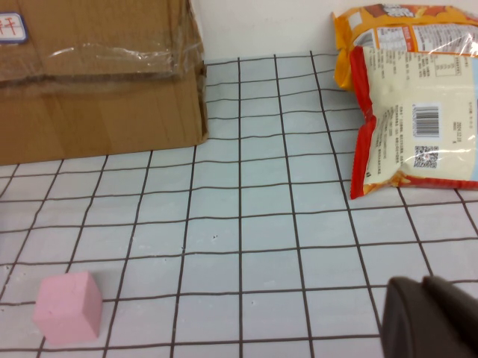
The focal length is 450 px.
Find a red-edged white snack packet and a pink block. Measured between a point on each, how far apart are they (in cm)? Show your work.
Red-edged white snack packet: pixel (417, 98), depth ≈ 40.0 cm
Pink block: pixel (67, 316), depth ≈ 31.5 cm
Gap in the image plane ≈ 32.1 cm
Depth gap = 40.0 - 31.5 = 8.5 cm
Total distance = sqrt(gap in the image plane^2 + depth gap^2) = sqrt(32.1^2 + 8.5^2) = 33.2 cm
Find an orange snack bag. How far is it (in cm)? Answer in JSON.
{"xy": [399, 27], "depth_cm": 49.2}
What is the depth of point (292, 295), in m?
0.35
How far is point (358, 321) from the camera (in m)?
0.33
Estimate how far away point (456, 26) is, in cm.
48.2
